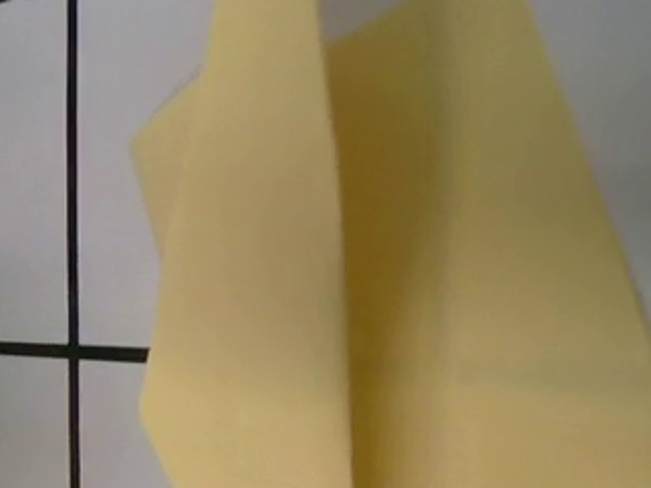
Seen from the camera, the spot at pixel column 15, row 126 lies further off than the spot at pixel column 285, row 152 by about six centimetres.
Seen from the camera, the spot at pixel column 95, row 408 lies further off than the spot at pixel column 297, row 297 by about five centimetres.
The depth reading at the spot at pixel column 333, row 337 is fifteen centimetres.
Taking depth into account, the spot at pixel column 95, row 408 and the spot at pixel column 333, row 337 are eight centimetres apart.
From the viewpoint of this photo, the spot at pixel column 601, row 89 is fifteen centimetres away.
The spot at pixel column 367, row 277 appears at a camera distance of seventeen centimetres.
